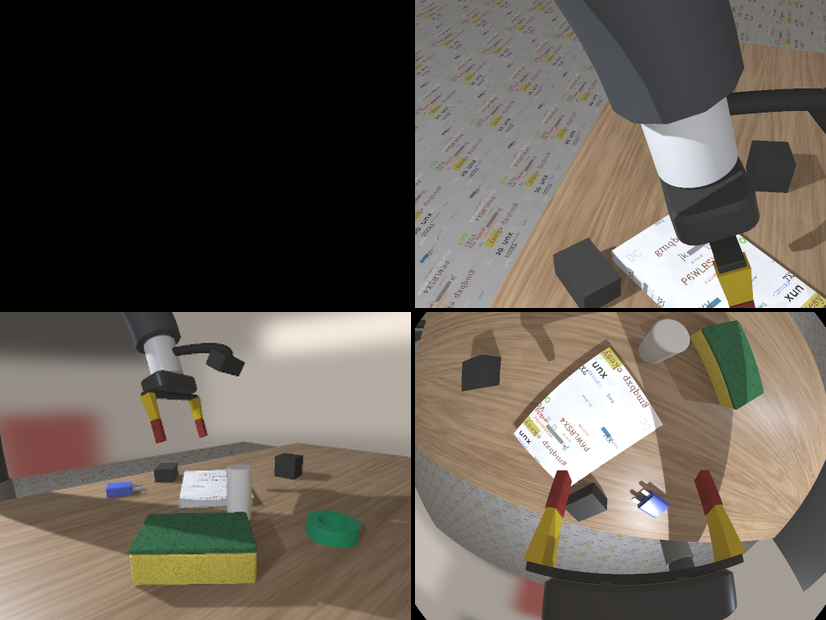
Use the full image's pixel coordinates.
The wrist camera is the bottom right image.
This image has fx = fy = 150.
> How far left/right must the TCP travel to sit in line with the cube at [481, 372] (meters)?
For the cube at [481, 372]: 0.188 meters left.
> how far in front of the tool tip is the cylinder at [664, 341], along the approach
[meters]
0.062 meters ahead.
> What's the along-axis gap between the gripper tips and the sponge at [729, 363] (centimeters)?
10.5 centimeters in the pointing direction.
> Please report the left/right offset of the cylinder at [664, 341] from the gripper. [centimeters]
2.3 centimeters right, approximately.
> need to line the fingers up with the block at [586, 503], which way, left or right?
Left, no doubt.
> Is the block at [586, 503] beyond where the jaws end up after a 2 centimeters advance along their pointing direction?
yes
